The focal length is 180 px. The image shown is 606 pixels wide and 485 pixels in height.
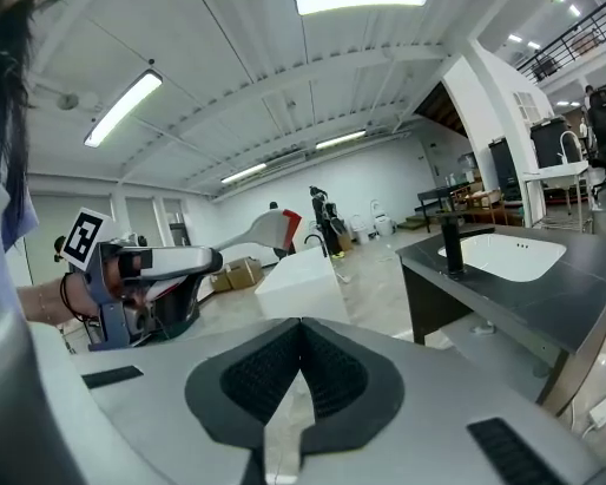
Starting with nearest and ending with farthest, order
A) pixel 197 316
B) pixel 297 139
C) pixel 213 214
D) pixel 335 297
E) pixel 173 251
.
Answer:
pixel 173 251
pixel 335 297
pixel 197 316
pixel 297 139
pixel 213 214

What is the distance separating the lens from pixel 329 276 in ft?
4.773

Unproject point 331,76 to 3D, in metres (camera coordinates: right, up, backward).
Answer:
(0.419, 2.365, -1.937)

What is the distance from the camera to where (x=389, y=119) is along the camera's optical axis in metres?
3.612

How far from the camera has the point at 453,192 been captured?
2.248 meters

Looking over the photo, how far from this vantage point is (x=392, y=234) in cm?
429.0

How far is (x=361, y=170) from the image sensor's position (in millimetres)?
4658

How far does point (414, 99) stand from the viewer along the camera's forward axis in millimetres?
2571

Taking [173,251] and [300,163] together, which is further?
[300,163]

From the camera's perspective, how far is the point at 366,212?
4835 mm

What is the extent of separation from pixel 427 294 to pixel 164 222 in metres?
4.391

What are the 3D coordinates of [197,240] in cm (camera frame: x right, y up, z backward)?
(-273.4, 3.8, -422.9)

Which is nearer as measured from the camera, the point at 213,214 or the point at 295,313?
the point at 295,313

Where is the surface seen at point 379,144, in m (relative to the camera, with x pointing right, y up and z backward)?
(2.208, 2.807, -4.496)

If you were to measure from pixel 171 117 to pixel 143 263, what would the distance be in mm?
2781

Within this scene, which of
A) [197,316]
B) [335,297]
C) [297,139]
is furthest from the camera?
[297,139]

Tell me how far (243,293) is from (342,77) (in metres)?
4.302

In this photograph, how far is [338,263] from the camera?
3.521 m

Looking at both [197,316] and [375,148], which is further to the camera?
[375,148]

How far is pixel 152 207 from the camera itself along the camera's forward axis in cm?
309.7

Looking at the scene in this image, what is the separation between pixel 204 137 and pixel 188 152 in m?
0.501

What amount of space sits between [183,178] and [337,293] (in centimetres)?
426.6

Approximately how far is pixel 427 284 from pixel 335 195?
430.8 centimetres
